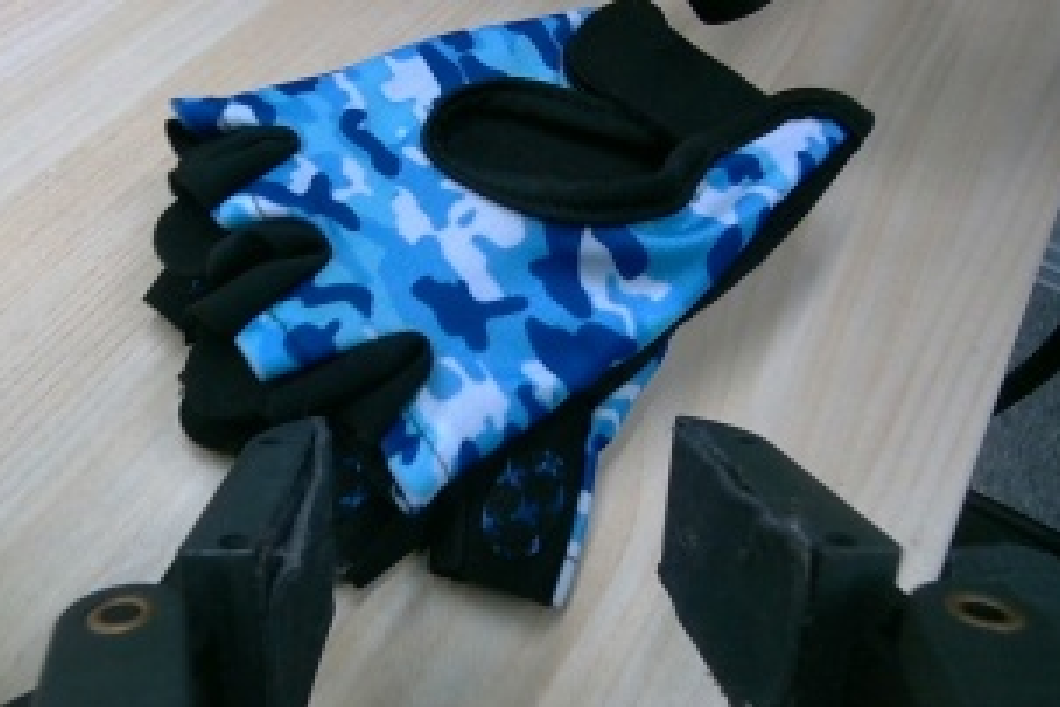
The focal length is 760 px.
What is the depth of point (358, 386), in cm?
12.0
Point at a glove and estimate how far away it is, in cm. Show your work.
Pixel: (470, 208)
Edge pixels: (229, 98), (649, 371)
Apparent size = √((649 − 229)² + (371 − 98)²) = 501 px
Actual size ≈ 9.0 cm
Depth = focal length × actual size / apparent size = 760 × 9.0 / 501 = 13.7 cm
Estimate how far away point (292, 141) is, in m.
0.135
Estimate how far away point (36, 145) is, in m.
0.163
